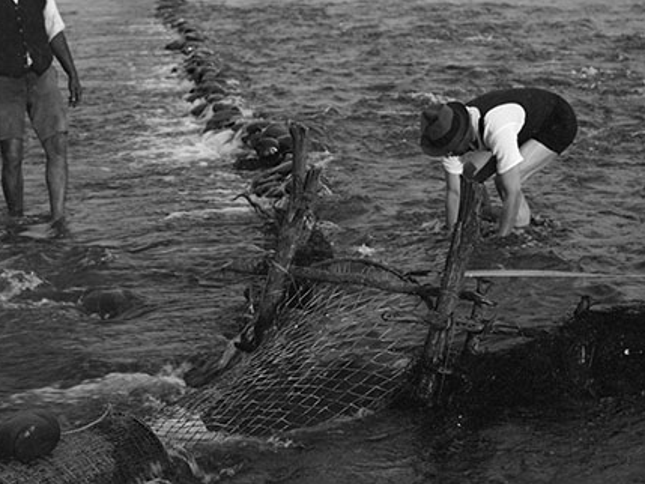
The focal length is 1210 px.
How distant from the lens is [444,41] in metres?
22.7

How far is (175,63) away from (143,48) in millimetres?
2501

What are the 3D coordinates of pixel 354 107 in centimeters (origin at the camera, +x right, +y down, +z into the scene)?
(41, -174, 1571)

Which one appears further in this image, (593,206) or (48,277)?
(593,206)

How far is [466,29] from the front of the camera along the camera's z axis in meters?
24.6

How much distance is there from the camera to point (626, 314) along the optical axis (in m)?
6.80

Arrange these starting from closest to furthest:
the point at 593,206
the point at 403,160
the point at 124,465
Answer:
the point at 124,465, the point at 593,206, the point at 403,160

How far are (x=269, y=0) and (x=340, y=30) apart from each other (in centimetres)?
710

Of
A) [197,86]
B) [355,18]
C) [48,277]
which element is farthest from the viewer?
[355,18]

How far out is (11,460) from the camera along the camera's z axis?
495cm

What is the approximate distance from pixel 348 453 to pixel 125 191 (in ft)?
19.2

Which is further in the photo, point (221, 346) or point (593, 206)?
point (593, 206)

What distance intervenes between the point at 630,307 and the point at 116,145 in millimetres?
7696

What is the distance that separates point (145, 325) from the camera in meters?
7.43

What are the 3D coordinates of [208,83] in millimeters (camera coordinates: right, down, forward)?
(-1568, -2175, 16518)

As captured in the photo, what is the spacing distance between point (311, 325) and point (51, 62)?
3.42m

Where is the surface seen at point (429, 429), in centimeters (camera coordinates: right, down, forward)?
(53, 93, 602)

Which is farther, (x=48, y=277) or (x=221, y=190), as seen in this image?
(x=221, y=190)

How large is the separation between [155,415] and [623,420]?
2.36 metres

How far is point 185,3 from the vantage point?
2984cm

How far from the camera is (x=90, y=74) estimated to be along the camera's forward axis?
1918 centimetres

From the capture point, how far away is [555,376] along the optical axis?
6400 mm

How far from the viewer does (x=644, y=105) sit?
15382 millimetres
